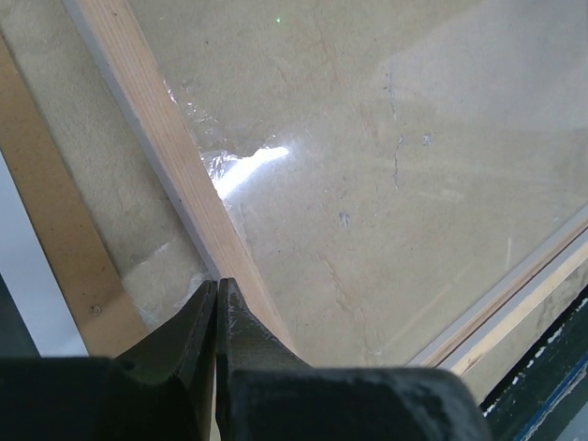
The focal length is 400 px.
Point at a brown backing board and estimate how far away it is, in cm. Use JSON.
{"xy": [110, 323], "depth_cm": 17.0}
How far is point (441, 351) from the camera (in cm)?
27.4
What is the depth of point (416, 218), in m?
0.244
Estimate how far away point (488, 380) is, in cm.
32.0
